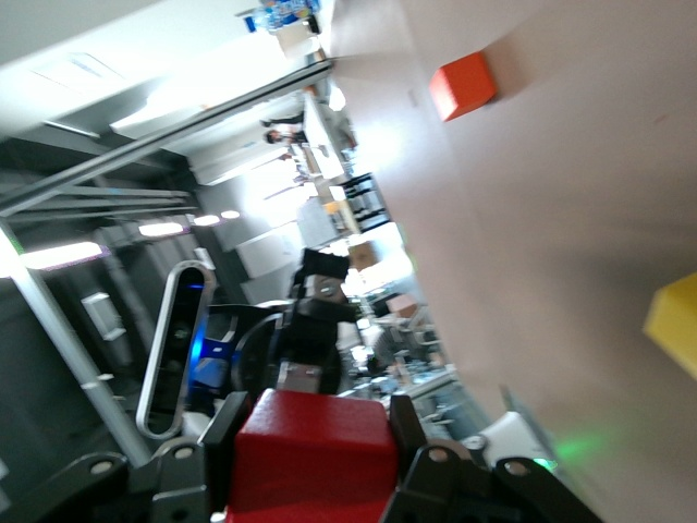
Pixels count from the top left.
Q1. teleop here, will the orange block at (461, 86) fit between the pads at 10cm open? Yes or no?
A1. Yes.

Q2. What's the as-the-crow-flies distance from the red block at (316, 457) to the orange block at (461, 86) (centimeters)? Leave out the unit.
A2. 43.0

